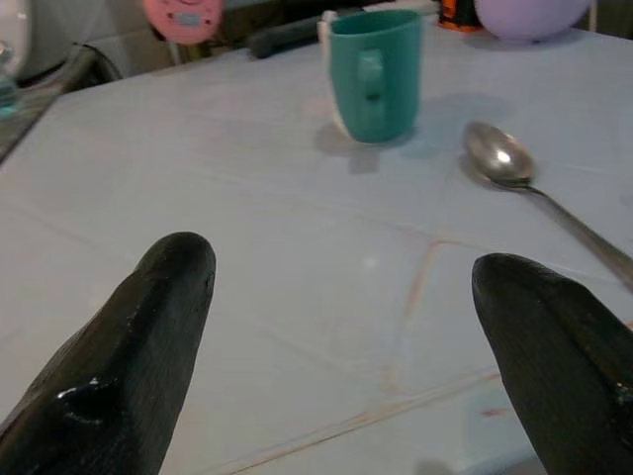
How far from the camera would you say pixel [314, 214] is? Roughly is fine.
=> 28 cm
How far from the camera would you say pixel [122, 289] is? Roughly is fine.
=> 7 cm
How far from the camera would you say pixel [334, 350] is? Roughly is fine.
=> 19 cm
